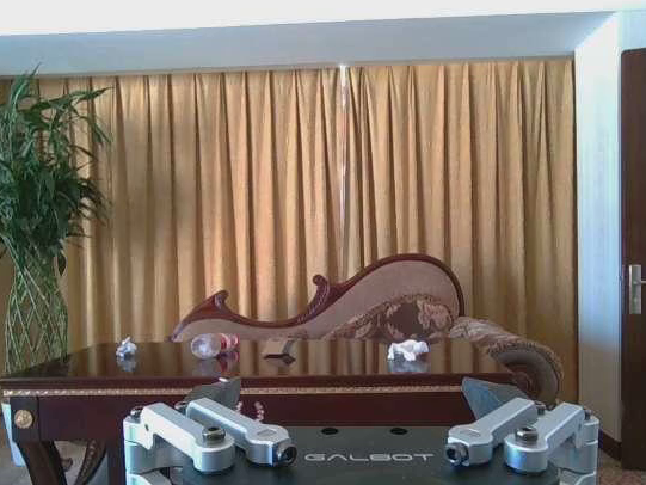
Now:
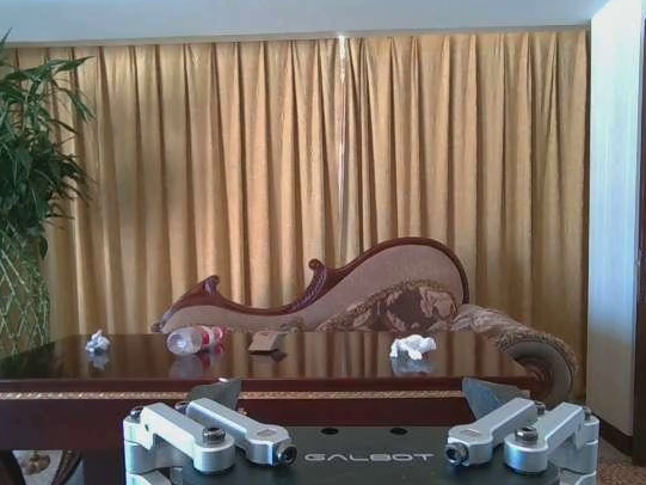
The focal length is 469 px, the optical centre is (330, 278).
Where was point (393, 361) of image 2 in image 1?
[390, 362]
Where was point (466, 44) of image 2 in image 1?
[459, 73]
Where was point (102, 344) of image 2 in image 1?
[130, 349]
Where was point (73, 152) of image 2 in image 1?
[90, 175]
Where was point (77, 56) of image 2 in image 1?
[94, 87]
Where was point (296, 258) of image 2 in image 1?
[300, 274]
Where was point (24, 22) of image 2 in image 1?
[48, 56]
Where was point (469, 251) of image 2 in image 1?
[465, 266]
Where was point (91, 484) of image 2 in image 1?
[115, 480]
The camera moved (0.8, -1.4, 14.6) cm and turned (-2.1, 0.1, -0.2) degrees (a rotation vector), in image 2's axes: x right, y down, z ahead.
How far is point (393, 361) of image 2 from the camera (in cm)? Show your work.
Same point in image 1: (390, 362)
Lens distortion: small
With the camera's turn undone = (390, 362) rotated by (2.1, -0.1, 0.2) degrees = (389, 345)
Disparity in y = 345 - 361 = -16 px
Pixels from centre = 345 - 278 = 67 px
Depth = (focal length * move down - pixels from centre * move ahead) / disparity = (469 * (-1.4) - 67 * 14.6) / (-16) = (-656.6 - 978.2) / (-16) = -1634.8 / (-16) = 102.2 cm
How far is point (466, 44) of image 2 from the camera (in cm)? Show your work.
Same point in image 1: (459, 73)
Lens distortion: small
With the camera's turn undone = (459, 73) rotated by (2.1, -0.1, 0.2) degrees = (461, 53)
Disparity in y = 53 - 44 = 9 px, too small to triangulate
Estimated depth: about 296.8 cm
